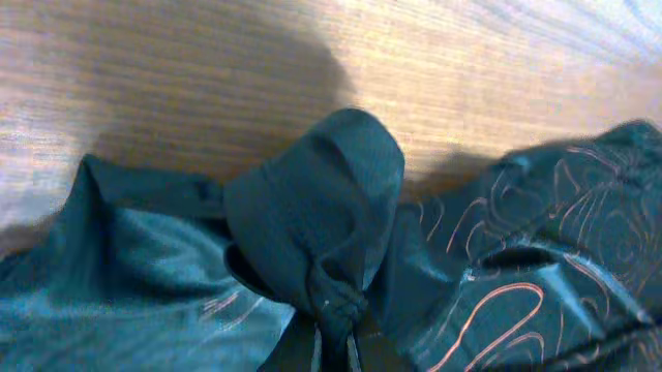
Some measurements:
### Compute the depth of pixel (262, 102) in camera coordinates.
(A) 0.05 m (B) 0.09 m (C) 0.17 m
(C) 0.17 m

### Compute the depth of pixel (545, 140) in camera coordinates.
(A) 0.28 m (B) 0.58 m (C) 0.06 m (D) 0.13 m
(A) 0.28 m

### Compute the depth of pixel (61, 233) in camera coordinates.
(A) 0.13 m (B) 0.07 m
(A) 0.13 m

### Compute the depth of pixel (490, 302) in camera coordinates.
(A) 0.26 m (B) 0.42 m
(A) 0.26 m

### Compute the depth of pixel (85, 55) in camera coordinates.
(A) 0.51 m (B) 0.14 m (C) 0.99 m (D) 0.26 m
(B) 0.14 m

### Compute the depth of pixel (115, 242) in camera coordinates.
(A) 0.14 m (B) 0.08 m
(A) 0.14 m

